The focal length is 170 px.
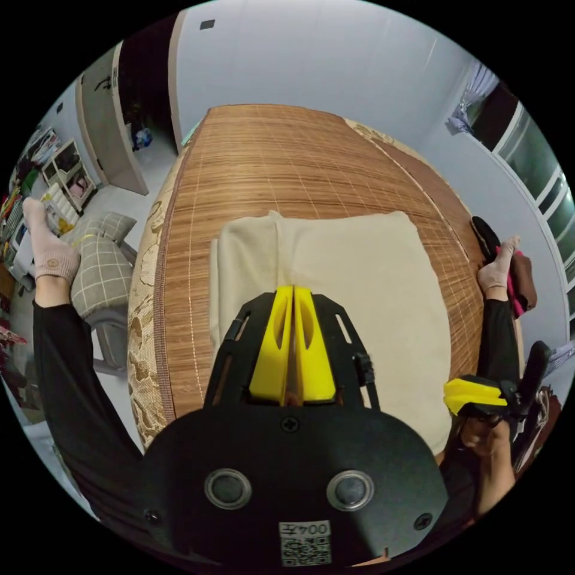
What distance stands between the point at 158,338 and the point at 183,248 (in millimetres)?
123

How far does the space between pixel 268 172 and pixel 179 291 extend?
29.5 centimetres

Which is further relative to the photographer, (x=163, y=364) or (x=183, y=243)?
(x=183, y=243)

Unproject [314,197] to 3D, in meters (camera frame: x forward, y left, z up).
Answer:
(0.297, -0.048, 0.187)

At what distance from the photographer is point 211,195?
0.250 meters

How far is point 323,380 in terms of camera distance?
66 mm

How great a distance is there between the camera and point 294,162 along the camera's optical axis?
342 millimetres

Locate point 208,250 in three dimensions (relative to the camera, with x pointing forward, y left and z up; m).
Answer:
(0.211, 0.110, 0.058)

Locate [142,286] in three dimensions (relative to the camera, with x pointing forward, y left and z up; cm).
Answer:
(18.0, 20.2, 1.0)

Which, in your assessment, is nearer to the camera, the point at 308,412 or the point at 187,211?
the point at 308,412

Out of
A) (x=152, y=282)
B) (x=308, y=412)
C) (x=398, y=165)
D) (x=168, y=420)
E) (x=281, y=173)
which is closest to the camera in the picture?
(x=308, y=412)

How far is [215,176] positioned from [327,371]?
37.3 cm

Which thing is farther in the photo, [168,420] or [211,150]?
[211,150]

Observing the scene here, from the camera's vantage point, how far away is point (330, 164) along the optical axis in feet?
1.228

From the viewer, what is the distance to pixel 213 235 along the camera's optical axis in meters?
0.221

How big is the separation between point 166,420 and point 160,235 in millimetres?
250

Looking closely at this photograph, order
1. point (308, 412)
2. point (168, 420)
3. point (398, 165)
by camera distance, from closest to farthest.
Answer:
1. point (308, 412)
2. point (168, 420)
3. point (398, 165)

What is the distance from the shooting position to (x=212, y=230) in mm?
224

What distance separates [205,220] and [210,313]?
0.148 meters

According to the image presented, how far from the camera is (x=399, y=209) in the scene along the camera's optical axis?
36.1 cm

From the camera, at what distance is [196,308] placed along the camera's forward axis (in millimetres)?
180

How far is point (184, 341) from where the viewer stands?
0.538ft

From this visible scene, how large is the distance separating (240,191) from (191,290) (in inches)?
7.82
